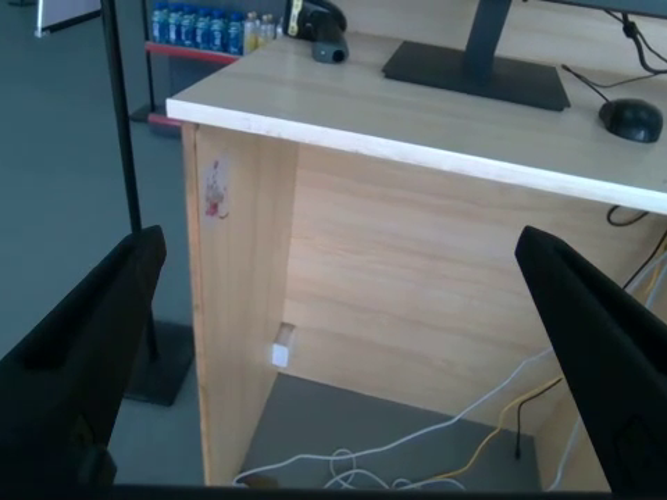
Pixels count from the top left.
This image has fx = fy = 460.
Input: Please identify which of the surface at (7, 174) and the surface at (288, 331) is nearest the camera.
Output: surface at (288, 331)
Input: The surface at (524, 477) — depth? I need it in m. Digits only.
Output: 1.17
Input: How far from the camera would you say the surface at (147, 368) is? I need it in m. Digits only.
Output: 1.30
Input: I want to know how far the surface at (113, 228) is from the camera. I need it in m. Digits only.
Output: 1.78
Input: Give me the depth of the surface at (285, 165). I need it in m. Digits only.
Output: 0.85
